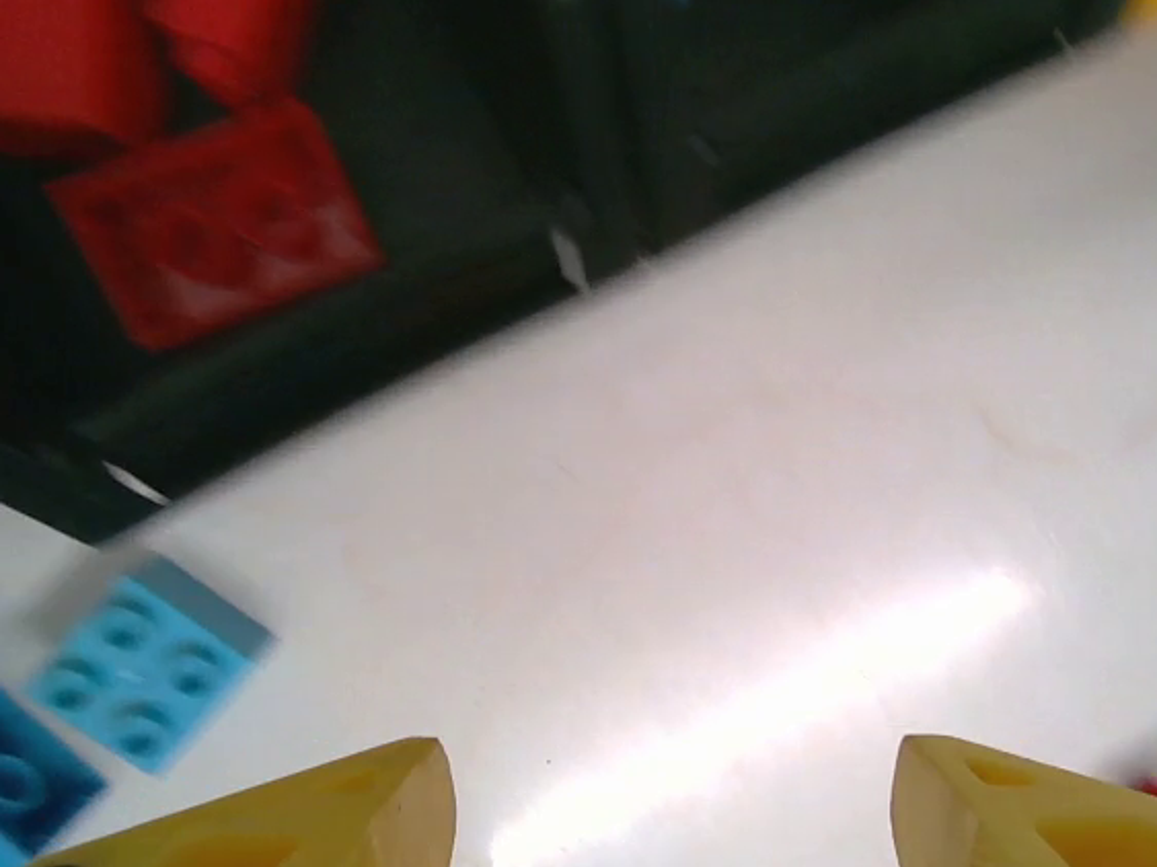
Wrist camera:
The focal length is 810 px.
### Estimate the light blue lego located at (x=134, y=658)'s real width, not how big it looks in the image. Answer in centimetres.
roughly 3.2 cm

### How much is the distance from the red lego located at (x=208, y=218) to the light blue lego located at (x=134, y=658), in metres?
roughly 0.089 m

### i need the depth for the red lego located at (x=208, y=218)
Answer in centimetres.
roughly 15.3 cm

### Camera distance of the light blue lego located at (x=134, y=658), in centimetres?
roughly 16.3 cm

